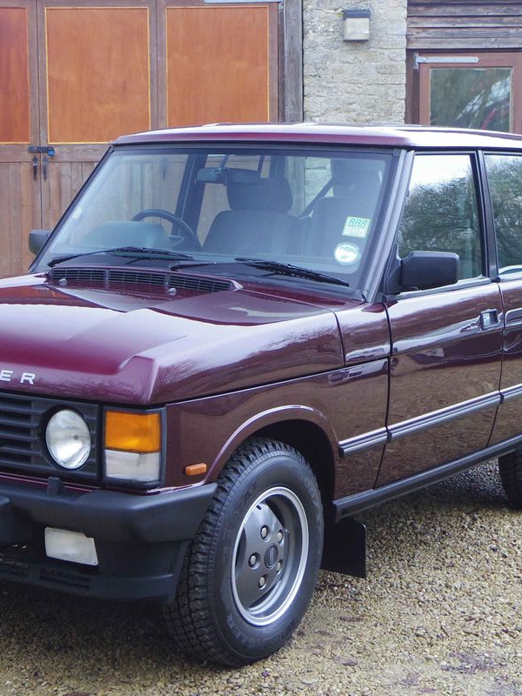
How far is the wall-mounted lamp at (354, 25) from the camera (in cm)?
1092.2
